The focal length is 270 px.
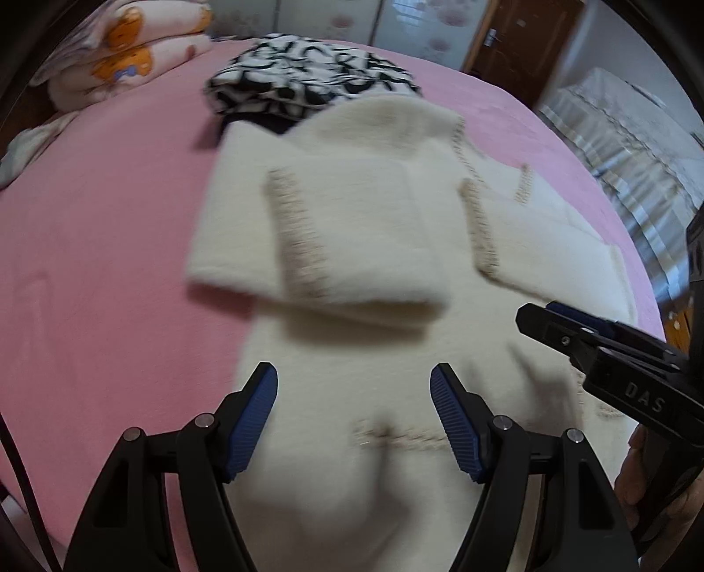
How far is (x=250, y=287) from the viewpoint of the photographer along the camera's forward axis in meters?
0.179

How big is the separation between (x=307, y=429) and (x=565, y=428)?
22.6 cm

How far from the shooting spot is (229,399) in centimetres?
8.3

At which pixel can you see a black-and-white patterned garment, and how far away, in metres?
(307, 83), 0.259 metres

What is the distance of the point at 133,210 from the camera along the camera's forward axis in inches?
8.04

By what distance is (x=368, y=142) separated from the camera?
0.288 meters

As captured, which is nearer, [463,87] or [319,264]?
[319,264]

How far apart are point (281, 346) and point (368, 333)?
0.192ft

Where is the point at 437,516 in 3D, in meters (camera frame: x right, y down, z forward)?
(0.057, 0.143, 0.128)

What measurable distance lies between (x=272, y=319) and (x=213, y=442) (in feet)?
0.375

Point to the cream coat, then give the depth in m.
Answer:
(379, 246), 0.188 m

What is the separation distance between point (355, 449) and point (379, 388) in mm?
42

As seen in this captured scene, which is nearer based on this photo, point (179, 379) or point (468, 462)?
point (468, 462)

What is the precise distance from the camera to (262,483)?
12.4 cm

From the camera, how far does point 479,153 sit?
35.0 centimetres

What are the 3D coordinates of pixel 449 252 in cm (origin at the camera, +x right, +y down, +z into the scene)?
(9.1, -4.2, 23.4)

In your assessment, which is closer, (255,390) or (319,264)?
(255,390)

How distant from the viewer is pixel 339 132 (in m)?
0.279

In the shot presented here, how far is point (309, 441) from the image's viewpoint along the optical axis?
0.464ft

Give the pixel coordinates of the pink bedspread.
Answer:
(110, 246)
